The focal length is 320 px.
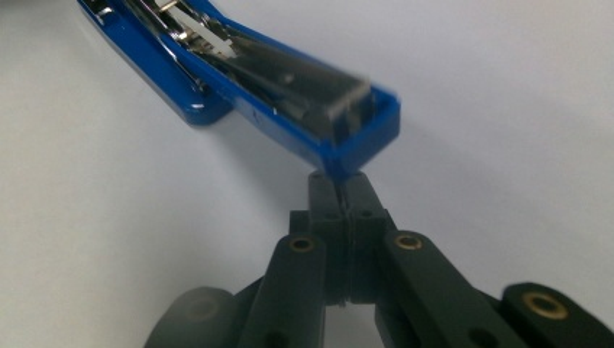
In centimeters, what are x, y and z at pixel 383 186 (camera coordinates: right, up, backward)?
(3.3, -0.5, -13.6)

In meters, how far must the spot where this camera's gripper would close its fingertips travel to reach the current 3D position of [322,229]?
0.036

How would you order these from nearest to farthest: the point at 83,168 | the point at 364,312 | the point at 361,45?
1. the point at 364,312
2. the point at 83,168
3. the point at 361,45

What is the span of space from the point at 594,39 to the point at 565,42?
0.015 m

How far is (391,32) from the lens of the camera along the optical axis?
173 mm

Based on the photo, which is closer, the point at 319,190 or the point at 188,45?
the point at 319,190

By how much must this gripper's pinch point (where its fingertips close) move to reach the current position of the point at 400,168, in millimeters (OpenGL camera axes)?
(33, 9, -27)

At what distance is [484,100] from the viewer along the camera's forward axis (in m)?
0.152

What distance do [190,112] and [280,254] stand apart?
0.101 metres

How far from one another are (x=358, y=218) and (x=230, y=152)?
86 millimetres

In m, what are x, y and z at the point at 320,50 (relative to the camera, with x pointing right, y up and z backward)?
(0.008, 0.067, -0.170)

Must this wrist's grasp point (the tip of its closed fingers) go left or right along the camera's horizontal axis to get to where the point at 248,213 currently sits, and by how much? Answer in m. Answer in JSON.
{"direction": "left", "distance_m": 0.033}

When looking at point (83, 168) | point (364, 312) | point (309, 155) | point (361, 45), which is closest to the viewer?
point (309, 155)

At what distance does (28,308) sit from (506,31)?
25.7cm

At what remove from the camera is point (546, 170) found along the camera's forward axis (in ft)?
0.447

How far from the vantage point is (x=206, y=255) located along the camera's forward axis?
12.6 centimetres

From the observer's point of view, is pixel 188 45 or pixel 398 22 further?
pixel 398 22

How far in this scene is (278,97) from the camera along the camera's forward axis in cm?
8.4

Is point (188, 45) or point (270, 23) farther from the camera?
point (270, 23)

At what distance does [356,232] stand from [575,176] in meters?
0.120

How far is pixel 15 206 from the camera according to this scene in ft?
0.454

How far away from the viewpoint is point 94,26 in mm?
184

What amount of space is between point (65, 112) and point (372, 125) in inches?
6.23

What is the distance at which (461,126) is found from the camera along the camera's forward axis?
5.77 inches

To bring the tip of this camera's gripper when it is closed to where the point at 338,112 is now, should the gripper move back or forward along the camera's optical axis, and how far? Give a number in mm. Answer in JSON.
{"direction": "back", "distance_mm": 23}

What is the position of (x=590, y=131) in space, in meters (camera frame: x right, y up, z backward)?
(0.130, 0.019, -0.143)

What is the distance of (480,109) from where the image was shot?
150 mm
